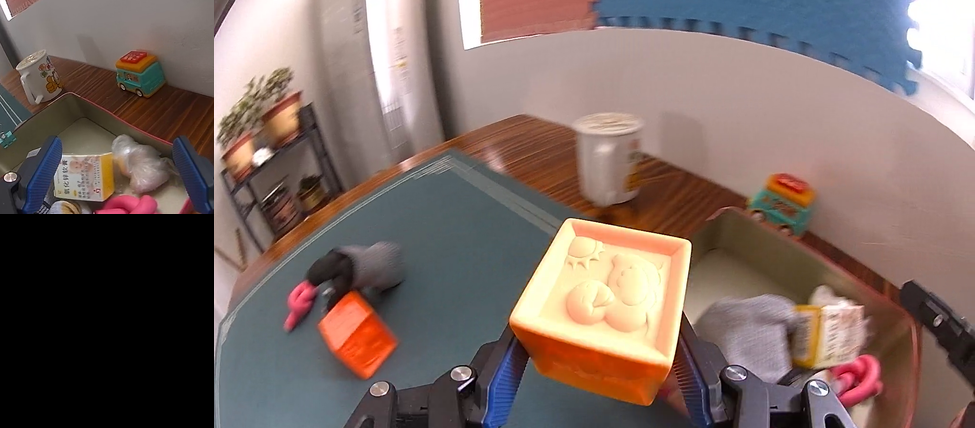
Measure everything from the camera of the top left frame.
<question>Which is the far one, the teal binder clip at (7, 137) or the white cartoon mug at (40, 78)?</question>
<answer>the white cartoon mug</answer>
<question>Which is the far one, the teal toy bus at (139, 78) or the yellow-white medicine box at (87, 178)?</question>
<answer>the teal toy bus</answer>
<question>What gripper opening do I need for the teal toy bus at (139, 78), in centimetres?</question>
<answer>approx. 8.6 centimetres</answer>
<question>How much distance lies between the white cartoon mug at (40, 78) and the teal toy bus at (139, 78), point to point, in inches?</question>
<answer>approx. 8.9 inches</answer>
